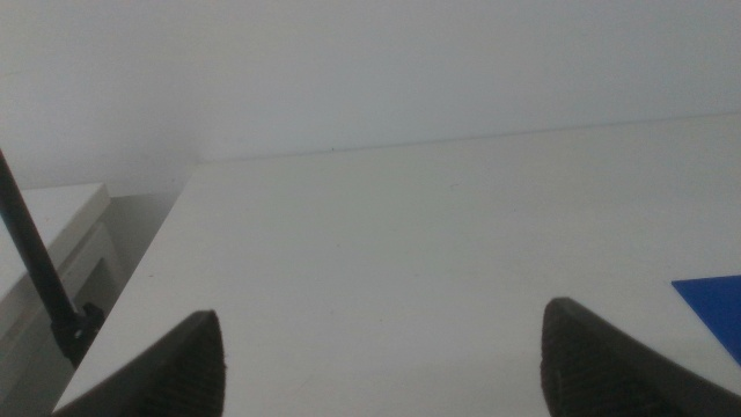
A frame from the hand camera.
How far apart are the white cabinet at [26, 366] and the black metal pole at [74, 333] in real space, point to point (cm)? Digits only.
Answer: 5.0
